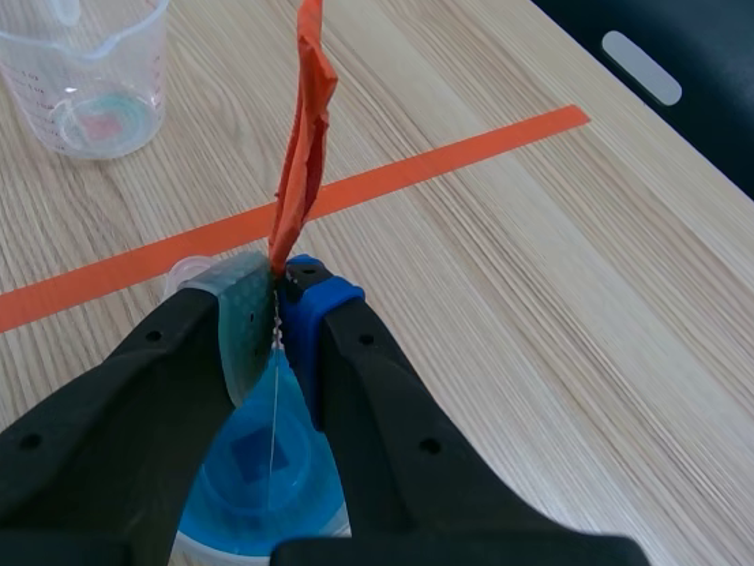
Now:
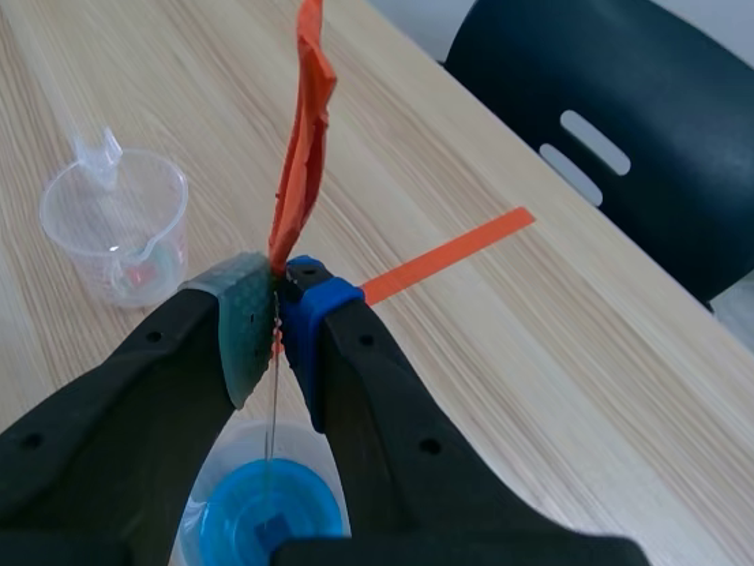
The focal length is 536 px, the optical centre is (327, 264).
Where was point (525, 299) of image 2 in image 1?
[581, 203]
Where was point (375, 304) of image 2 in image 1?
[399, 191]
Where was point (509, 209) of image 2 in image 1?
[559, 106]
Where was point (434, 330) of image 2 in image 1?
[471, 226]
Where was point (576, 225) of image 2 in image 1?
[637, 132]
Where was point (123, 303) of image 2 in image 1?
[72, 153]
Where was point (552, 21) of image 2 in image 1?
out of view
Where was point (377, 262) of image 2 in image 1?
[402, 144]
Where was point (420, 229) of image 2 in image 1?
[455, 115]
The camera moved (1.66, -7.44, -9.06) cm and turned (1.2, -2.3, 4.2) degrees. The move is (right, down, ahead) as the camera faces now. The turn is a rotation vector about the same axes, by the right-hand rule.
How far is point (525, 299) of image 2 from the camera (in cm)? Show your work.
In image 1: (581, 203)
Lens distortion: small
With the camera's turn undone = (581, 203) rotated by (-1.2, 2.3, -4.2) degrees = (602, 194)
Disparity in y = 194 - 299 = -105 px
Pixels from centre = 194 - 264 = -70 px
Depth = (focal length * move down - pixels from centre * move ahead) / disparity = (536 * (-7.44) - (-70) * (-9.06)) / (-105) = (-3987.84 - 634.2) / (-105) = -4622.04 / (-105) = 44.0 cm
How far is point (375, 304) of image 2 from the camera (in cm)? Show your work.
In image 1: (399, 191)
Lens distortion: small
With the camera's turn undone = (399, 191) rotated by (-1.2, 2.3, -4.2) degrees = (416, 196)
Disparity in y = 196 - 304 = -108 px
Pixels from centre = 196 - 264 = -68 px
Depth = (focal length * move down - pixels from centre * move ahead) / disparity = (536 * (-7.44) - (-68) * (-9.06)) / (-108) = (-3987.84 - 616.08) / (-108) = -4603.92 / (-108) = 42.6 cm
